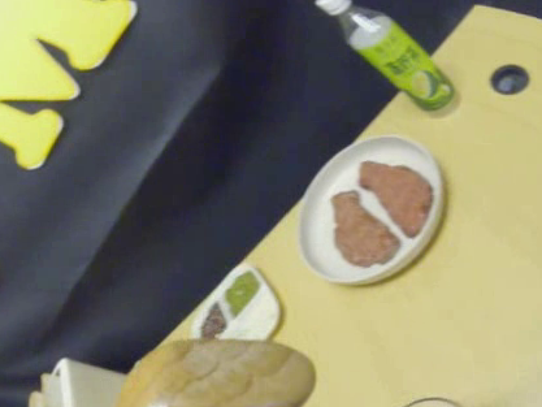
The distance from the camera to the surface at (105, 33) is 581 millimetres.
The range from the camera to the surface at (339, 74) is 722 millimetres.
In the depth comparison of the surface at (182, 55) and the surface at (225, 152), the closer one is the surface at (182, 55).
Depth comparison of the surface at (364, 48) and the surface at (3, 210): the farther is the surface at (3, 210).
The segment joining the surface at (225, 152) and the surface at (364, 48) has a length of 355 millimetres.
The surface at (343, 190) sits 567 millimetres from the camera.
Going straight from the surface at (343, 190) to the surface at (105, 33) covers 445 millimetres.
